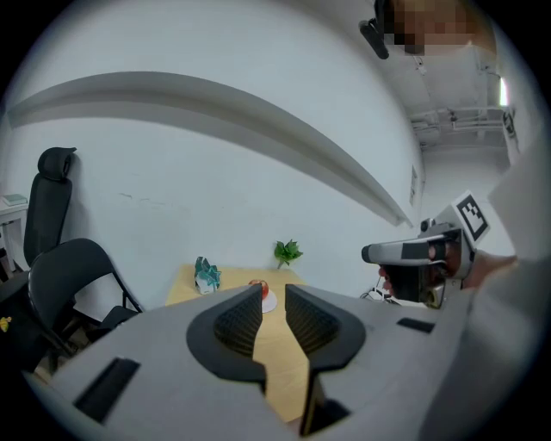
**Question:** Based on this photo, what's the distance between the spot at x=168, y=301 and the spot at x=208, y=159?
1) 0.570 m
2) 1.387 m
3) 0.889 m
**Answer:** 1

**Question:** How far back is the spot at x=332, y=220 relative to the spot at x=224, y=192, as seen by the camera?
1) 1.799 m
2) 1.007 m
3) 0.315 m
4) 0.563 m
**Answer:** 3

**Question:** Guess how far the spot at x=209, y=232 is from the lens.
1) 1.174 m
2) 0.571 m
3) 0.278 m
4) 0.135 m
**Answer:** 2

